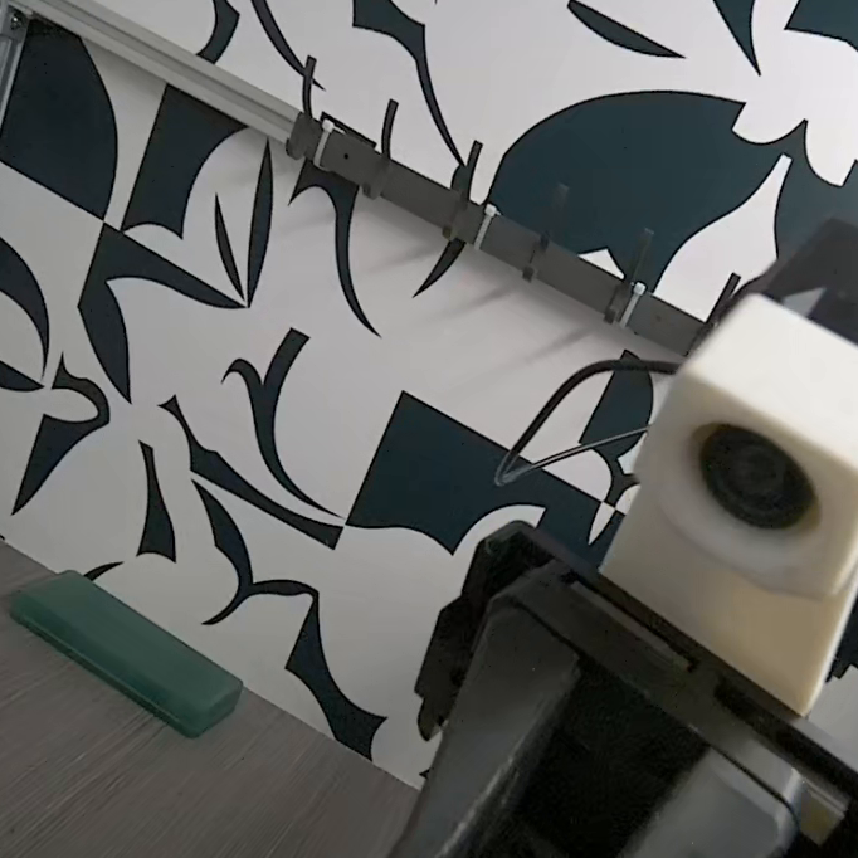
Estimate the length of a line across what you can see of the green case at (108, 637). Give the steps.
True span ≈ 20.2 cm
Edges: (30, 585), (226, 716)
Span in pixels = sqrt((226 - 30)^2 + (716 - 585)^2) = 236 px
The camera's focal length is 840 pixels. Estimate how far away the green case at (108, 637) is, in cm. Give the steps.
Distance from the camera = focal length * true span / span in pixels = 840 * 20.2 / 236 = 71.9 cm
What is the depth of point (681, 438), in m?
0.141
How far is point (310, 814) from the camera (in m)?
0.676
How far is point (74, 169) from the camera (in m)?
0.797
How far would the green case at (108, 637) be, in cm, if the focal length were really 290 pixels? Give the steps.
Distance from the camera = focal length * true span / span in pixels = 290 * 20.2 / 236 = 24.8 cm
